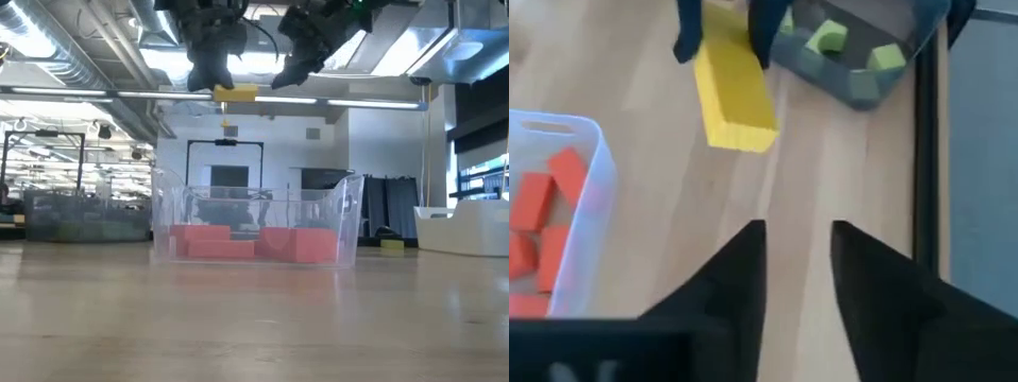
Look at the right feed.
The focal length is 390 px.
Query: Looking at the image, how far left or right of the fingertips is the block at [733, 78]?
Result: 1.9 centimetres to the left.
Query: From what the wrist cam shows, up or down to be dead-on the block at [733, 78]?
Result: Up.
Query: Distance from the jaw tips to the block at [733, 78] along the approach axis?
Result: 6.2 centimetres.
